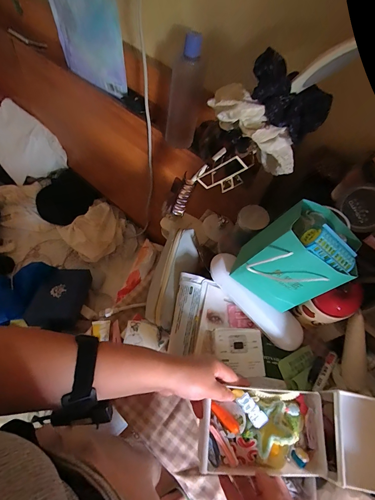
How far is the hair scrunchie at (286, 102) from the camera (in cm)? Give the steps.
Edges: (253, 66), (324, 122)
True size ≈ 11.8 cm
Apparent size = √((324 − 253)² + (122 − 66)²) = 90 px
Focal length ≈ 280 px
Distance from the camera = focal length × true size / apparent size = 280 × 11.8 / 90 = 36.7 cm
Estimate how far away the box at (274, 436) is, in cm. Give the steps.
Edges: (199, 433), (324, 433)
True size ≈ 17.0 cm
Apparent size = 324 − 199 = 125 px
Distance from the camera = focal length × true size / apparent size = 280 × 17.0 / 125 = 38.1 cm
